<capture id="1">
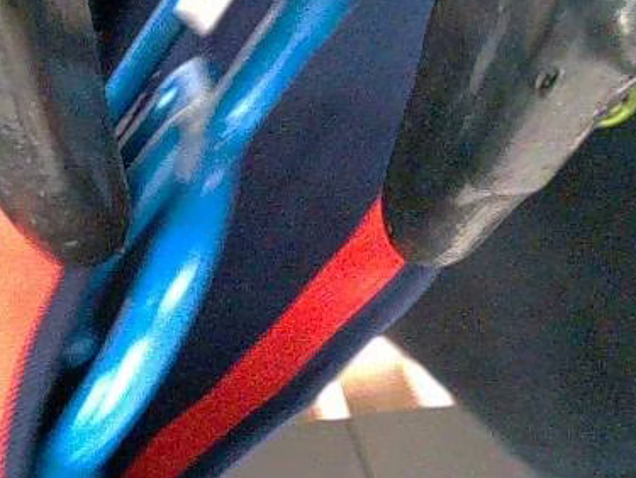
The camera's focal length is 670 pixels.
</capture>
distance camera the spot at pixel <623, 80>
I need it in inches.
2.6
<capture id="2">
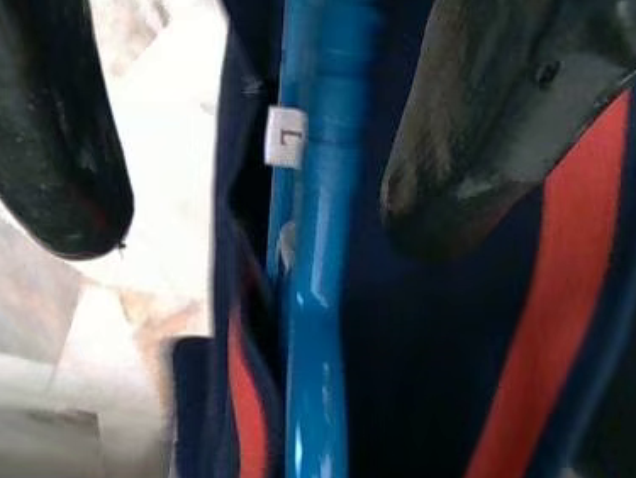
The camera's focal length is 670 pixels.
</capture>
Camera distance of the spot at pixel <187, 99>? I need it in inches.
34.0
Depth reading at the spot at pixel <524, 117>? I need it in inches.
2.8
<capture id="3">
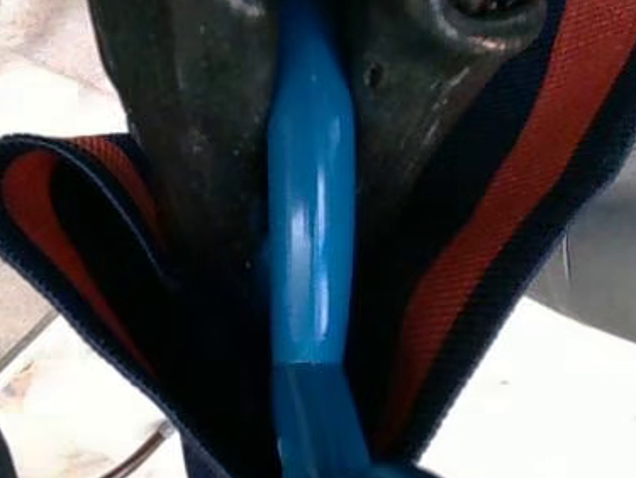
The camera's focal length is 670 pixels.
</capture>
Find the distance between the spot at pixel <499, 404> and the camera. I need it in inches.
46.7
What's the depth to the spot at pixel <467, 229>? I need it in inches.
3.7
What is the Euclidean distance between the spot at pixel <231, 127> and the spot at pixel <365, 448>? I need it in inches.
1.5
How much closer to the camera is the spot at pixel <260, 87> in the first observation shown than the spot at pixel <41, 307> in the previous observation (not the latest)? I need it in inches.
36.7
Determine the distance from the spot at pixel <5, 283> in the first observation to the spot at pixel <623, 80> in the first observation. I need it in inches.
3.3
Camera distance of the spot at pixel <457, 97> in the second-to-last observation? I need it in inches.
3.1
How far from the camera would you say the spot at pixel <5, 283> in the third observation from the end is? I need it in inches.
3.8
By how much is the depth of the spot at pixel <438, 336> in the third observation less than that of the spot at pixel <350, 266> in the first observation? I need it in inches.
1.2
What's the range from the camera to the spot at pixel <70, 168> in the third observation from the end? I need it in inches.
2.8
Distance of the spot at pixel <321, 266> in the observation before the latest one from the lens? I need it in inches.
3.5
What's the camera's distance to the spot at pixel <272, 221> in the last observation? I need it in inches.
2.8
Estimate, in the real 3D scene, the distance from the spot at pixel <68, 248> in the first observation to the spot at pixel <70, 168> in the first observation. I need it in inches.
0.8
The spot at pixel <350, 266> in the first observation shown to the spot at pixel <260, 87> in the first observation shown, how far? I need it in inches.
1.4
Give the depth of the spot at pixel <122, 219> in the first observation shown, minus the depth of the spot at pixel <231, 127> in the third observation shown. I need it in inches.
1.0
